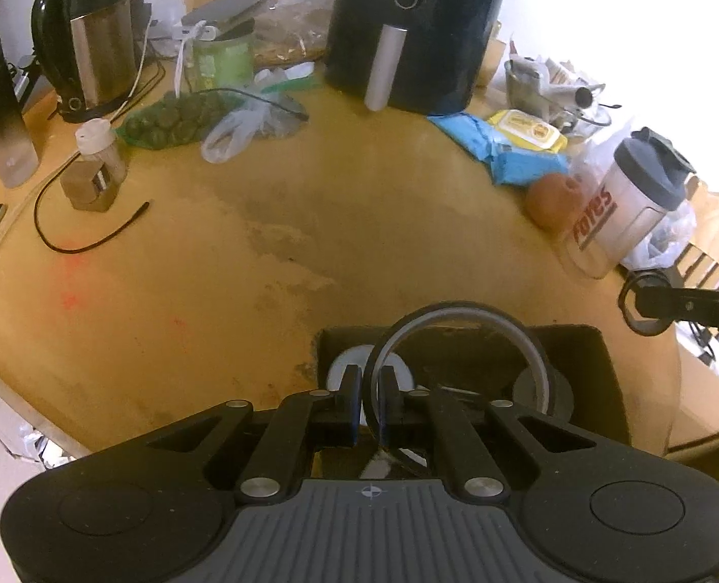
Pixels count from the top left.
The depth of point (451, 312) is 16.7 centimetres.
Of the small jar at (96, 138) and the black box at (593, 367), the one with the larger depth is the small jar.
Of the black air fryer at (415, 27) and the black tape roll at (478, 316), the shallower in depth is the black tape roll.
Measured from the camera, point (460, 50) is 45.8 centimetres away.
From the lens, the wooden table at (272, 265) is about 34.8 centimetres away.
